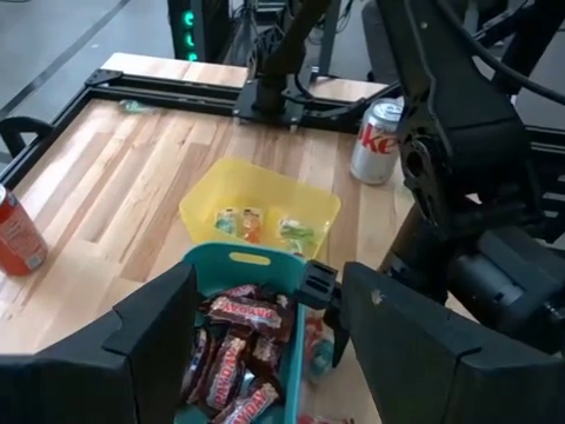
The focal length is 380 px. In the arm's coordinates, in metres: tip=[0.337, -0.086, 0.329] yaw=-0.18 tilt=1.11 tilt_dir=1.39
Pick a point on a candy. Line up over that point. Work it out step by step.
Candy: at (251, 405)
Where the gripper would land: below the picture
Gap right in the picture ~ 0.001 m
Gap up in the picture ~ 0.060 m
Picture right, in the arm's axes = (cos(yaw), sin(yaw)) = (cos(-0.18), sin(-0.18)) = (0.984, -0.179)
Picture up, in the arm's axes = (-sin(yaw), cos(yaw)) = (0.179, 0.984)
Move = gap right * picture right + gap up * picture up = 0.001 * (0.984, -0.179) + 0.060 * (0.179, 0.984) = (0.012, 0.059) m
Target = tip + move = (0.337, -0.086) + (0.012, 0.059) = (0.349, -0.027) m
Distance to move = sqrt(0.012**2 + 0.059**2) = 0.060 m
Lined up before the move (within 0.02 m)? 0.060 >= 0.02, so no
